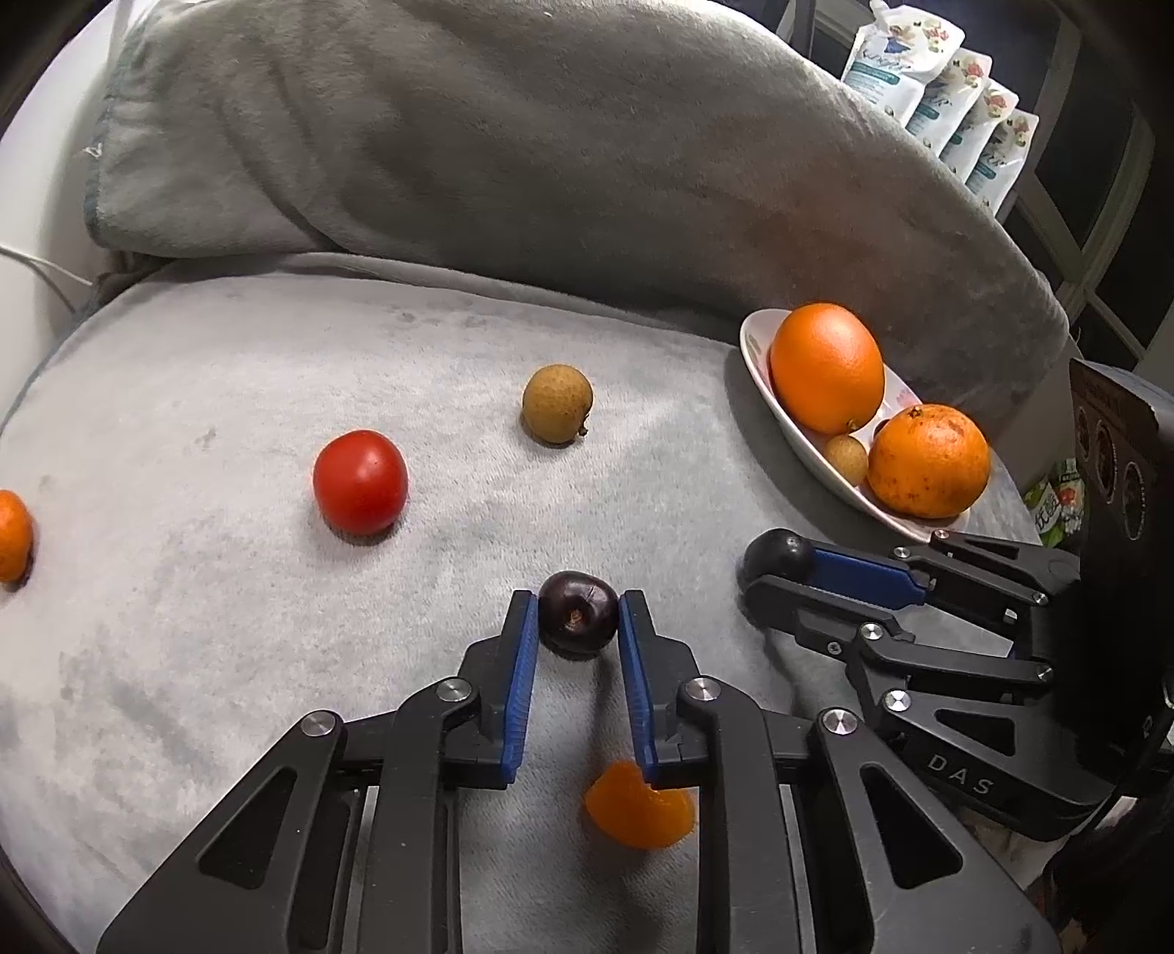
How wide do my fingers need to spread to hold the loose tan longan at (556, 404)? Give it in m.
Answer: 0.027 metres
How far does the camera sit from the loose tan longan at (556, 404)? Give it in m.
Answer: 0.165 metres
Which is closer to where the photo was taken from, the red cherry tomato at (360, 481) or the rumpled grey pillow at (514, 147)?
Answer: the red cherry tomato
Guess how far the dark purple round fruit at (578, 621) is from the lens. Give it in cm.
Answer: 11.8 centimetres
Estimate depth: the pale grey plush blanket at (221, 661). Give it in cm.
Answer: 9.3 centimetres
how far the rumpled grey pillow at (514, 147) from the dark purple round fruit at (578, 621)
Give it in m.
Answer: 0.209 metres
